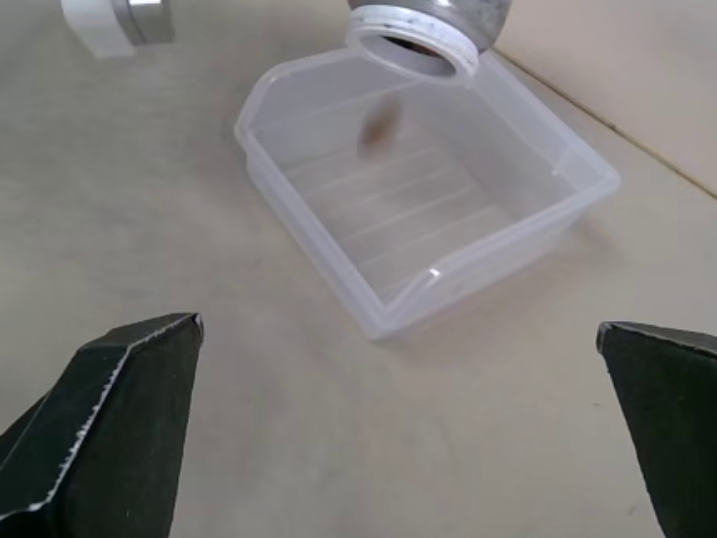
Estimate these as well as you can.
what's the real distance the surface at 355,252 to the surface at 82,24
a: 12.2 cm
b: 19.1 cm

a

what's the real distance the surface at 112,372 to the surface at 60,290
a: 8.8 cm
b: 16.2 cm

b

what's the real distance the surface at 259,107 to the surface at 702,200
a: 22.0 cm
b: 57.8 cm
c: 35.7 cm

a

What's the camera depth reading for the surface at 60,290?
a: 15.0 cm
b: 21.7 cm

b

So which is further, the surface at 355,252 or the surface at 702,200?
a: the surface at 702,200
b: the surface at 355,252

a

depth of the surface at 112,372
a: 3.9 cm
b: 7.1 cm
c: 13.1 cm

b

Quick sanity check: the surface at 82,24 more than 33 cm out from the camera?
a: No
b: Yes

a

